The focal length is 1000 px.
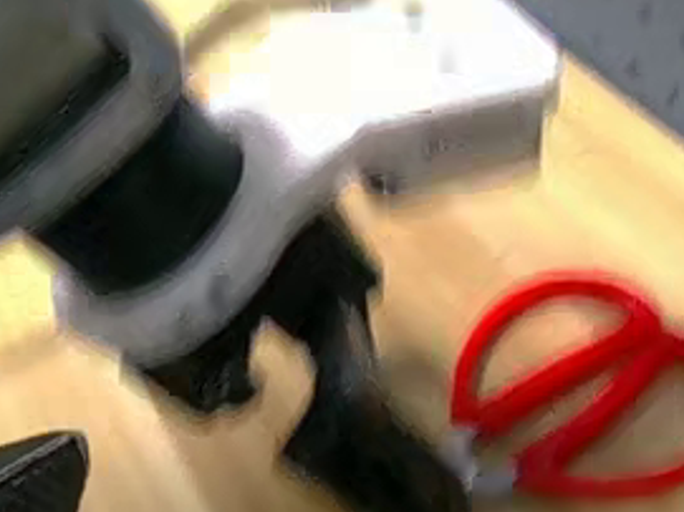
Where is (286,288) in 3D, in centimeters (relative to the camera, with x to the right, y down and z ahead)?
(-1.3, 0.8, 23.7)

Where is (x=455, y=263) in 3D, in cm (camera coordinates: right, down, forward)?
(4.1, 0.3, 36.2)

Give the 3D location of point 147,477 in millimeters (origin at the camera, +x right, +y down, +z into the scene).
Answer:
(-58, 67, 295)

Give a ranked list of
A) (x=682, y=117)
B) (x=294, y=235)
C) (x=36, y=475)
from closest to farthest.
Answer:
(x=36, y=475) → (x=294, y=235) → (x=682, y=117)

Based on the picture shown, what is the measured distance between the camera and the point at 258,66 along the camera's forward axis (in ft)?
0.78

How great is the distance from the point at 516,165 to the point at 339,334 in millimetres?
57

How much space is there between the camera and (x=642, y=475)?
0.950ft

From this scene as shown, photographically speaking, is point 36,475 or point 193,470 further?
point 193,470

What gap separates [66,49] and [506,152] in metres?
0.10

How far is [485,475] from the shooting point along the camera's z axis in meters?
0.29

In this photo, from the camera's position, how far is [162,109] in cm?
19.9

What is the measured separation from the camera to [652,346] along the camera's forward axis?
1.062 ft

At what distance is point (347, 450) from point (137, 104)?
9.3 cm

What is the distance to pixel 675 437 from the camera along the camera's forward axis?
0.988ft

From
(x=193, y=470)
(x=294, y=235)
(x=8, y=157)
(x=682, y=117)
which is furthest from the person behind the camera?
(x=682, y=117)

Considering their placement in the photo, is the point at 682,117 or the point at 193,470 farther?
the point at 682,117

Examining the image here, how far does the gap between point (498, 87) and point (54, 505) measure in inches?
6.04

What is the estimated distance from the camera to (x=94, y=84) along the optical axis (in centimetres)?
18.6

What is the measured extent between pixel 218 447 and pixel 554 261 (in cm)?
14.1

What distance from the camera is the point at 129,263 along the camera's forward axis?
0.690ft

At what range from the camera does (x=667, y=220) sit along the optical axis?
0.38 meters

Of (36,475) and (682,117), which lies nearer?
(36,475)

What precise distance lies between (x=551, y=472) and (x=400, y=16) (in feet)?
0.45
